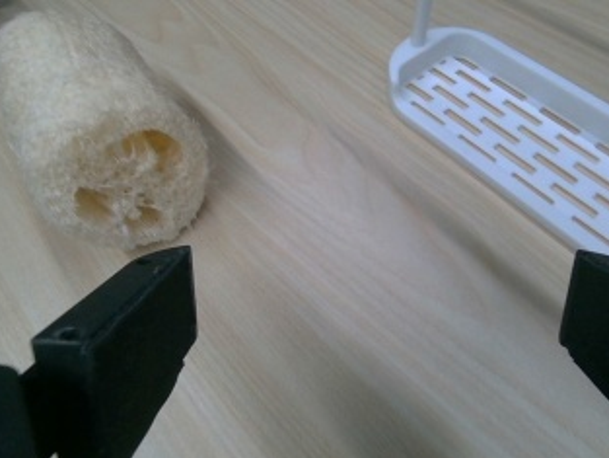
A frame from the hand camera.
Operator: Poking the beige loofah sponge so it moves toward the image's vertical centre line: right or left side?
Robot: Left
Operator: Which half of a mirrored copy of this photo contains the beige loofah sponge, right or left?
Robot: Right
